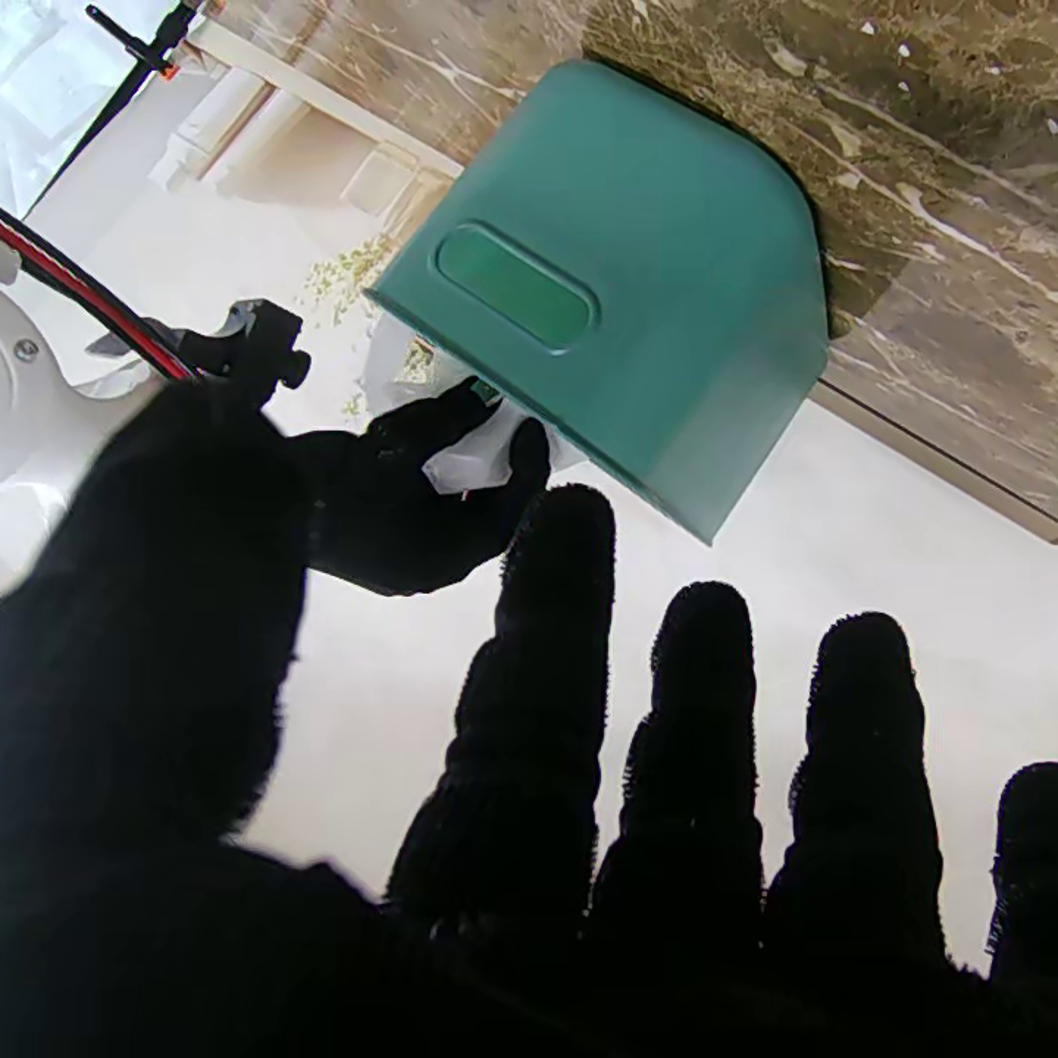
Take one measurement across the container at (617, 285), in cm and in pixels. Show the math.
Physical size ≈ 14.2 cm
Opposite edges: (540, 414), (744, 134)
Apparent size = sqrt((744 - 540)^2 + (414 - 134)^2) = 346 px
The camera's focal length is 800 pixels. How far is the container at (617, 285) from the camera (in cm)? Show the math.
Depth = focal length * physical size / apparent size = 800 * 14.2 / 346 = 32.8 cm
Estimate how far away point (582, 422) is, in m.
0.317
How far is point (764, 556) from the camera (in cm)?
65.7
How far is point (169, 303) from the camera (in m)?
0.926
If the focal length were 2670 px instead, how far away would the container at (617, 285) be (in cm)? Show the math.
Depth = focal length * physical size / apparent size = 2670 * 14.2 / 346 = 109.6 cm
